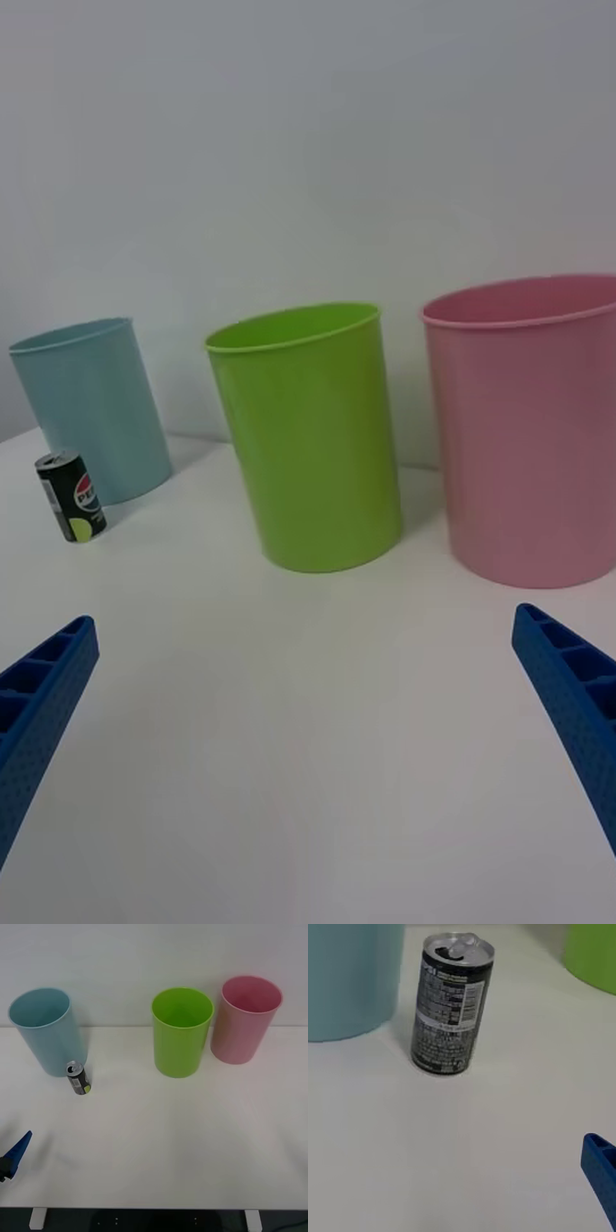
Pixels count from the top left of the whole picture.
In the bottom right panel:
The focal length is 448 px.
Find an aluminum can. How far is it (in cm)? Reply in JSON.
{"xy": [453, 1004], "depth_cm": 31.9}
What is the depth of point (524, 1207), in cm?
26.1
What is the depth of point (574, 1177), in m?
0.28
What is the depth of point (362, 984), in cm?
36.7
